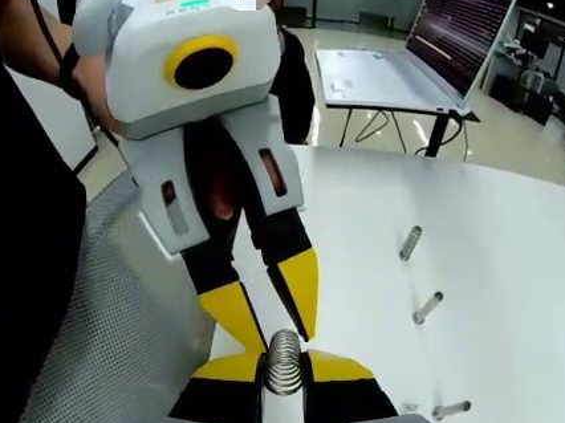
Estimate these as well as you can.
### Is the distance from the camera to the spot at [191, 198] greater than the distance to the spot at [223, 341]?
Nope.

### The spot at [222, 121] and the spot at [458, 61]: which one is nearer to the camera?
The spot at [222, 121].

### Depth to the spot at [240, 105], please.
About 5.2 in.

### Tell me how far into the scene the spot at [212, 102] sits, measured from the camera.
About 4.7 in.

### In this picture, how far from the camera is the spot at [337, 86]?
About 17.8 in.

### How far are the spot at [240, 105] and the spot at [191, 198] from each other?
About 2.0 in.

